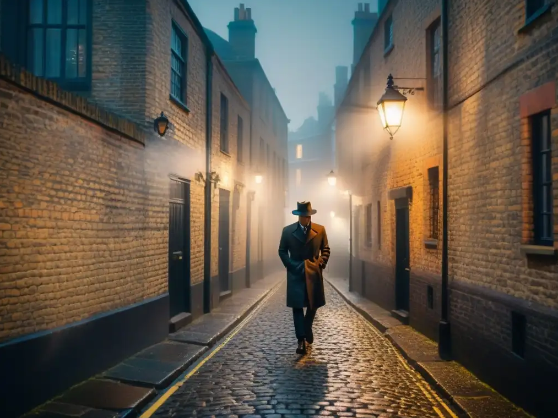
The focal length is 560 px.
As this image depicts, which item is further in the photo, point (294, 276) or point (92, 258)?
point (294, 276)

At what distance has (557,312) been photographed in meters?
5.25

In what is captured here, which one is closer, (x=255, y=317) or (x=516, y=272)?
(x=516, y=272)

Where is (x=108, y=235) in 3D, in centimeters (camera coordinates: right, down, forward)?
(-240, 38, 783)

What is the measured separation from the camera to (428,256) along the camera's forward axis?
10.2 meters

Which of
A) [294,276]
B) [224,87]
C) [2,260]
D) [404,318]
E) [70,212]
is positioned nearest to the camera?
[2,260]

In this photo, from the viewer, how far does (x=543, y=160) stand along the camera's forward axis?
6065 mm

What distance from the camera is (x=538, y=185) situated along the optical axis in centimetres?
611

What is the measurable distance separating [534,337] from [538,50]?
2.98 m

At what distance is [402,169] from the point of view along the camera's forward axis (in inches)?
479

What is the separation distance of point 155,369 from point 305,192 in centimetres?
4881

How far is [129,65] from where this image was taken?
9.55m

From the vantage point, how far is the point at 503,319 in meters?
6.52

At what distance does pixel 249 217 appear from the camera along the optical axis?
69.7ft

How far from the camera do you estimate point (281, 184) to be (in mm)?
35436

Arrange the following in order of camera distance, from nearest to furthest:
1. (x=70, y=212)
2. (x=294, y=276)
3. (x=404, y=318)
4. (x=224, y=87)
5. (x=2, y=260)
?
(x=2, y=260) → (x=70, y=212) → (x=294, y=276) → (x=404, y=318) → (x=224, y=87)

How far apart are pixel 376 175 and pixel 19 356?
11.2m

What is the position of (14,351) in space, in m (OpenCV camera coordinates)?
(-2.59, 1.40, 5.46)

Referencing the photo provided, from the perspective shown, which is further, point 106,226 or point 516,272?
point 106,226

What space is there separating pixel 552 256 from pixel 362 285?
39.1ft

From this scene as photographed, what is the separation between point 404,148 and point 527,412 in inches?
280

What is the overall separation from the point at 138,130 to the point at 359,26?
1951 cm

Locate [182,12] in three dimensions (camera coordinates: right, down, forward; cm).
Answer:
(-204, -414, 1171)
